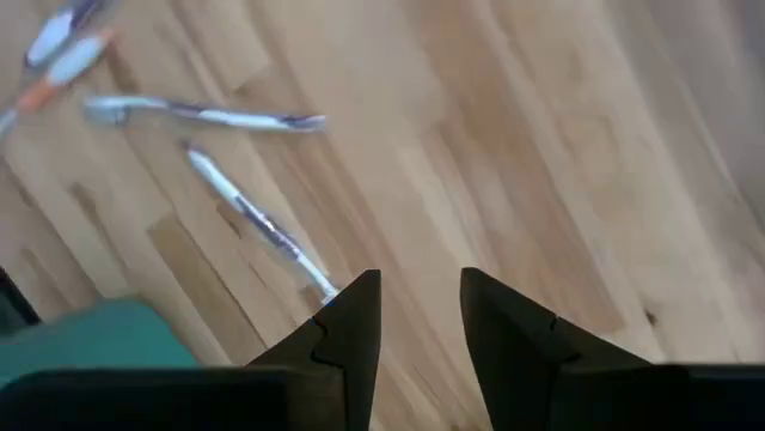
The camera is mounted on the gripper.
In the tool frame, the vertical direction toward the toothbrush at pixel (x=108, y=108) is up.
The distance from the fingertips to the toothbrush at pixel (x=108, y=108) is 302 millimeters.
